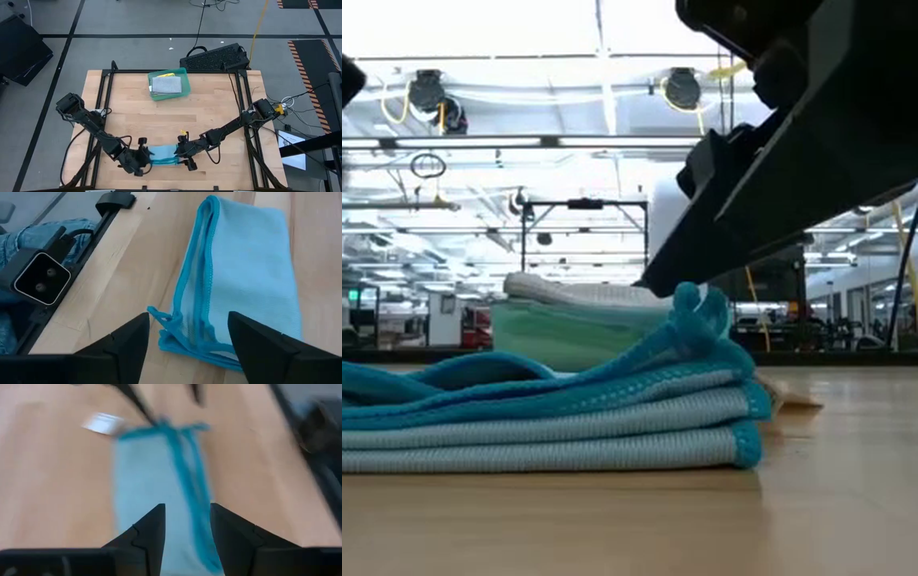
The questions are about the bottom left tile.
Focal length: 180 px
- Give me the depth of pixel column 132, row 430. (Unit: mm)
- ~254 millimetres
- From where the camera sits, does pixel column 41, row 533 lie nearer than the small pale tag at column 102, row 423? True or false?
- True
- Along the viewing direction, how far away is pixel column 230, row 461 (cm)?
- ~22.0 centimetres
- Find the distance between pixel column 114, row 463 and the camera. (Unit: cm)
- ~23.1 centimetres
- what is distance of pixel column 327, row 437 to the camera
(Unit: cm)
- ~18.3 centimetres
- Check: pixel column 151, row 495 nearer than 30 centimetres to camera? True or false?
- True
